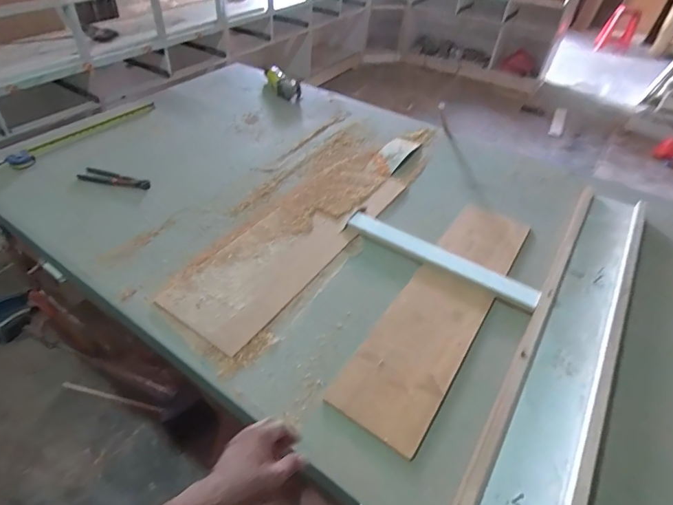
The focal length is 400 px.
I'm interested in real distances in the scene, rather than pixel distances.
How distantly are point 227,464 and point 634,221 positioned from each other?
46.85 inches

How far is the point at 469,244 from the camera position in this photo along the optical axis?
1.050m

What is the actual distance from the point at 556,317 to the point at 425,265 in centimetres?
28.8

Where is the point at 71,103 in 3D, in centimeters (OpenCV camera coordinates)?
(-162.0, -91.1, 235.4)

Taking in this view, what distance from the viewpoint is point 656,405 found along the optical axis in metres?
0.791

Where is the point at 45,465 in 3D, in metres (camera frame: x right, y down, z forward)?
(-1.061, 0.775, 1.396)

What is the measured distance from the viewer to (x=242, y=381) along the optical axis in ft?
2.409

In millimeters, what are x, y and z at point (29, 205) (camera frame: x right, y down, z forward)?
(-947, -145, 1176)

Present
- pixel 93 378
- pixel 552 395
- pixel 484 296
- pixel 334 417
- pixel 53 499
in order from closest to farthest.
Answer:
pixel 334 417 → pixel 552 395 → pixel 484 296 → pixel 53 499 → pixel 93 378

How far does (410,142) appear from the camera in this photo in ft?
4.756

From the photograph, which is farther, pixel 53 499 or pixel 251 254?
pixel 53 499

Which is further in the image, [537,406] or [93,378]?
[93,378]

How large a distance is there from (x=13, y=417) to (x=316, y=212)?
1.474 m

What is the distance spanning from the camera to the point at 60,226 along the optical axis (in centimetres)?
123.7

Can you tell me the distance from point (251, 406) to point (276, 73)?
145.5 centimetres

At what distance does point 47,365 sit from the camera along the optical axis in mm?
1632

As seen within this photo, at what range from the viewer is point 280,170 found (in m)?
1.273

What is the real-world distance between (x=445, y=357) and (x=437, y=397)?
0.284 feet

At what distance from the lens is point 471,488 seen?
0.582 metres

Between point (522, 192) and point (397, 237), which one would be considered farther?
point (522, 192)

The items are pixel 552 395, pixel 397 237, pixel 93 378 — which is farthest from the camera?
pixel 93 378

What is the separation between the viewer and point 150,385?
1.547 meters

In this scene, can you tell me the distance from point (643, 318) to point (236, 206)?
1.035 metres
